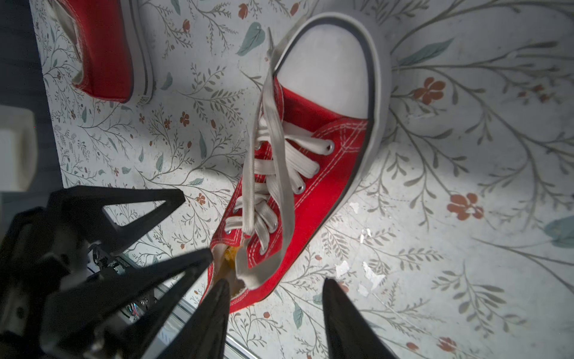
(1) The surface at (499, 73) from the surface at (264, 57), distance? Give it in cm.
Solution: I get 16.3 cm.
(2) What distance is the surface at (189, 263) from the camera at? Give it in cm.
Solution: About 13.9 cm.
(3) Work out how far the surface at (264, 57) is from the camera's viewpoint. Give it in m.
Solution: I'd say 0.184 m.
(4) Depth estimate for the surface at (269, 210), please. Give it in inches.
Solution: 5.7 in from the camera.
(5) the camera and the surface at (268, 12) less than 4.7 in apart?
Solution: Nope
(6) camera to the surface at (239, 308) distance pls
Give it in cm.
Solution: I'd estimate 18.0 cm.
